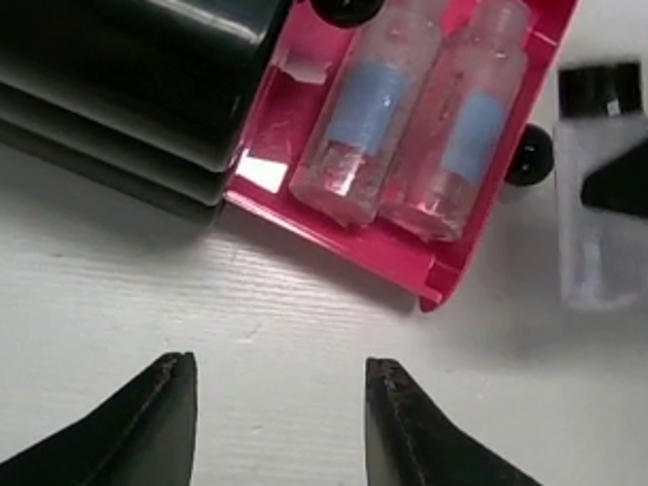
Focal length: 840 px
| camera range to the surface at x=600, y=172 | 29.1 cm |
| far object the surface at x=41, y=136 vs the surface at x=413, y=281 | The surface at x=413, y=281 |
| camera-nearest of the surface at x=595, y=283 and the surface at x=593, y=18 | The surface at x=595, y=283 |
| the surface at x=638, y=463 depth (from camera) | 42.1 cm |
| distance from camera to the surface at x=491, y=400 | 41.3 cm |
